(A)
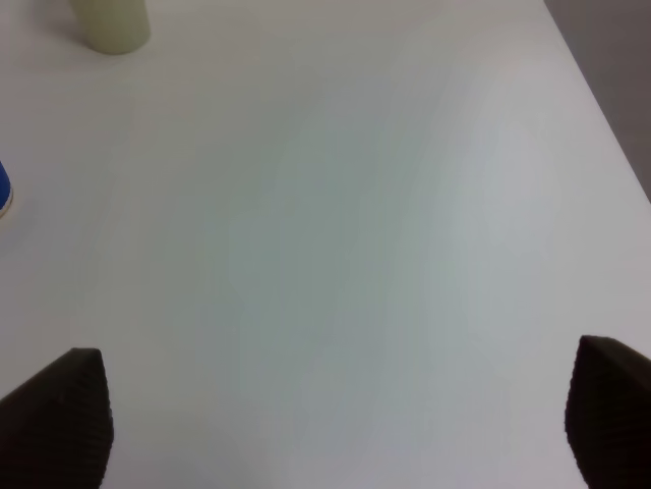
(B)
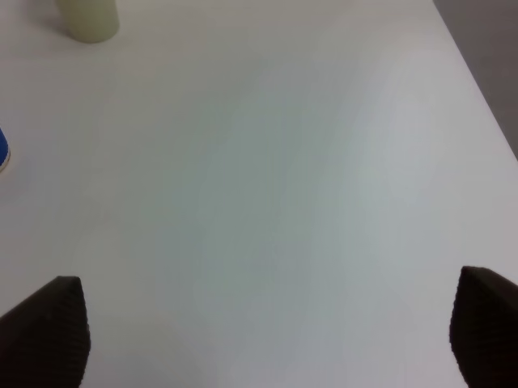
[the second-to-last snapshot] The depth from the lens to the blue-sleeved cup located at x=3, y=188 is 0.39m.
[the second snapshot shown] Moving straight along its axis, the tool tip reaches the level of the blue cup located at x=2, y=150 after 0.28m.
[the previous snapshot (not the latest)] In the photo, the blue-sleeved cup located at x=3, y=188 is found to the left of the gripper.
